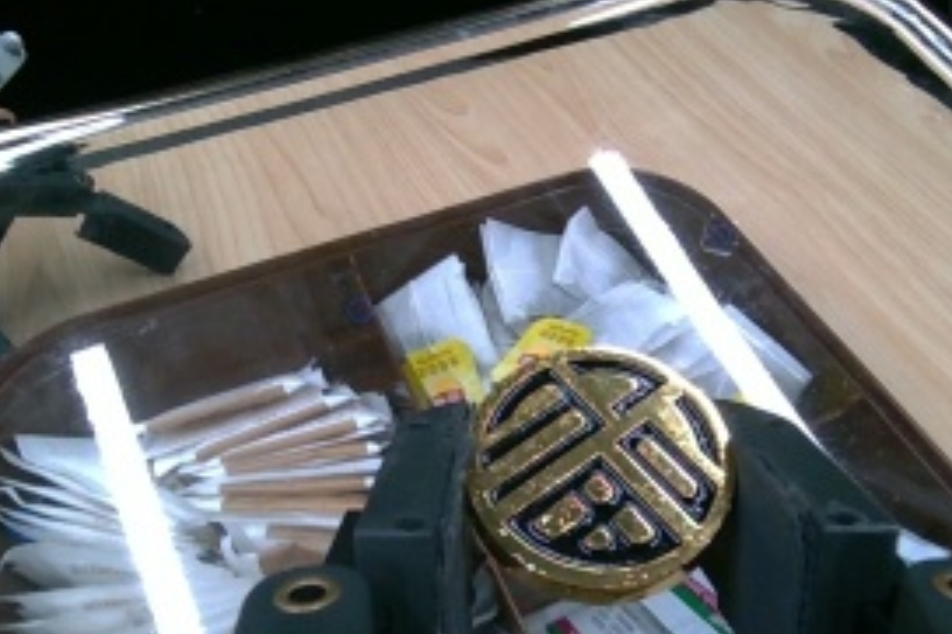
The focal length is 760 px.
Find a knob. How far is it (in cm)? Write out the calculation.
Location: (600, 467)
Opposite edges: (478, 456), (734, 492)
Span in the image = sqrt((734 - 478)^2 + (492 - 456)^2) = 259 px
Actual span ≈ 3.1 cm
Distance = focal length * actual span / span in the image = 760 * 3.1 / 259 = 9.1 cm
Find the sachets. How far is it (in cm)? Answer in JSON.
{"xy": [236, 460], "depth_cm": 23.6}
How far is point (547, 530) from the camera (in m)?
0.088
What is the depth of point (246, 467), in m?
0.233
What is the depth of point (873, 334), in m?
0.324
